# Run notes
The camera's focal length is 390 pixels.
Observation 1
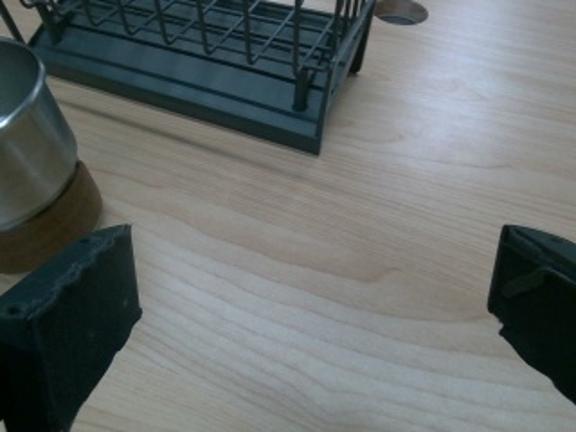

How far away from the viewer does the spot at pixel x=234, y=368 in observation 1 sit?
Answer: ~16.6 cm
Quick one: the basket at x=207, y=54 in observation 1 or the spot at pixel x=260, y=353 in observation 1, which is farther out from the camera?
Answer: the basket at x=207, y=54 in observation 1
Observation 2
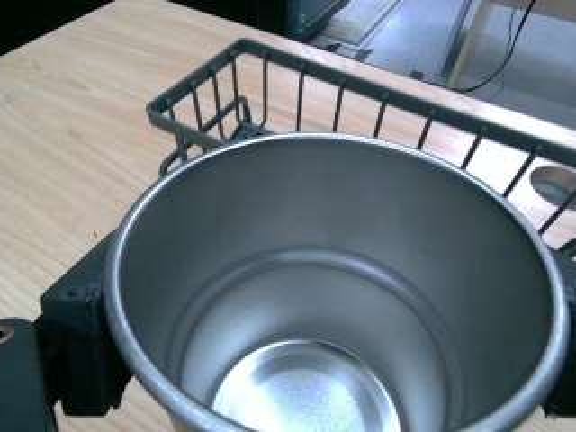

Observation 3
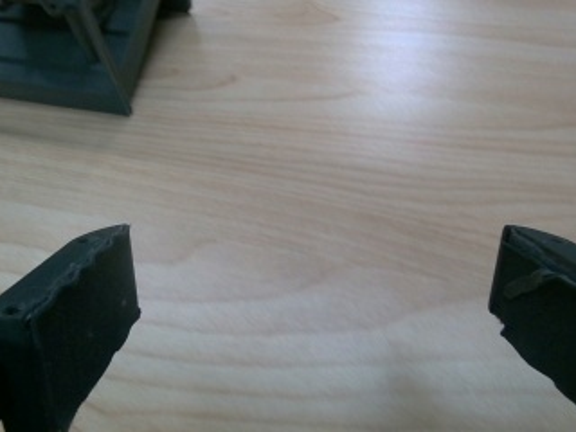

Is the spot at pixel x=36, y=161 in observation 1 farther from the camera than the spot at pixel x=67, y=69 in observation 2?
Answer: no
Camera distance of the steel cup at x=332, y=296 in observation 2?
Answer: ~11.4 cm
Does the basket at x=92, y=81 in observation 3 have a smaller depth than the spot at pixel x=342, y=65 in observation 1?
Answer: yes
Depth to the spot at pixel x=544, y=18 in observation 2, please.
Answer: ~186.9 cm
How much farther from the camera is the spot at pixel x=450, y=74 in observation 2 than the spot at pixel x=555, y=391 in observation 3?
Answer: 140.9 cm
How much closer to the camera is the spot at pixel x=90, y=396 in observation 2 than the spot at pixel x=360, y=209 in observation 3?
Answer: 9.2 cm
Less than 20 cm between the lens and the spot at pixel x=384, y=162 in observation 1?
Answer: no
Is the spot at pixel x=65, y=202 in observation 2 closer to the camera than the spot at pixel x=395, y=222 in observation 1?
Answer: no
